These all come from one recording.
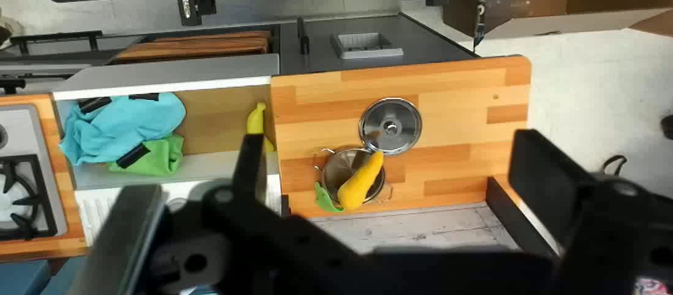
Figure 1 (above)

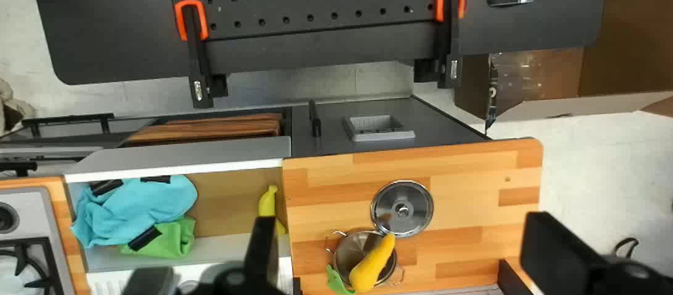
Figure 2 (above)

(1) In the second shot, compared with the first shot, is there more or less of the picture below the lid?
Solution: less
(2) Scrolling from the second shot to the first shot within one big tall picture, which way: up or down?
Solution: down
